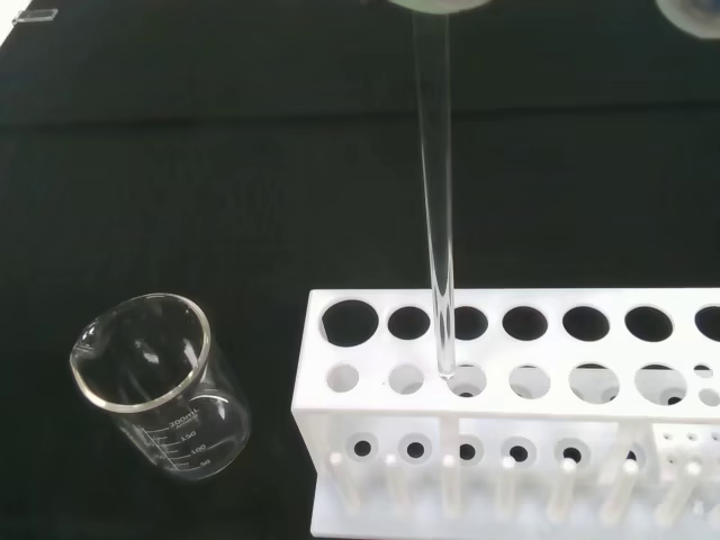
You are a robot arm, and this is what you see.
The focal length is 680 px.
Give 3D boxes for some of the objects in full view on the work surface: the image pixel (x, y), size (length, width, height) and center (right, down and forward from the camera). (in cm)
1. glass beaker: [153, 362]; [6.8, 6.6, 9.6]; [-10.4, 6.9, 38.4] cm

